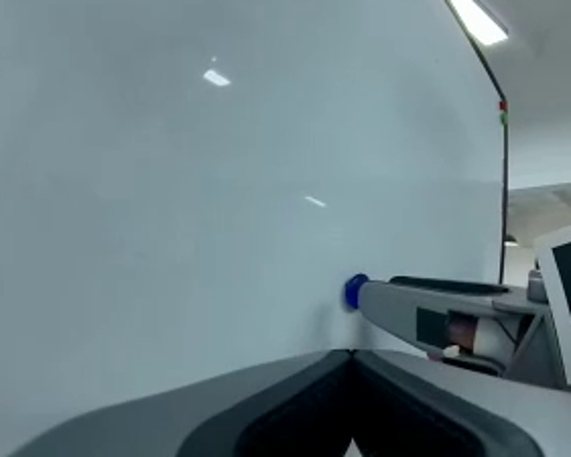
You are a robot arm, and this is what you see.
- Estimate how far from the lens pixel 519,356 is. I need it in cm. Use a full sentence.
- The camera is separated from pixel 519,356 by 10.8 cm.
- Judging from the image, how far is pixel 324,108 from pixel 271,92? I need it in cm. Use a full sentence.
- The straight-line distance between pixel 324,108 and pixel 271,92 is 4.8 cm.
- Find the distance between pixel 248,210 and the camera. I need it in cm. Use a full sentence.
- Pixel 248,210 lies at roughly 18.5 cm from the camera.
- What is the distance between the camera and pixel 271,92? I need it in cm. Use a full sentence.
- The range from the camera to pixel 271,92 is 18.9 cm.
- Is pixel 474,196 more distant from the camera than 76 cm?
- no
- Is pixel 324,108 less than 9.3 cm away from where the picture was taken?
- no
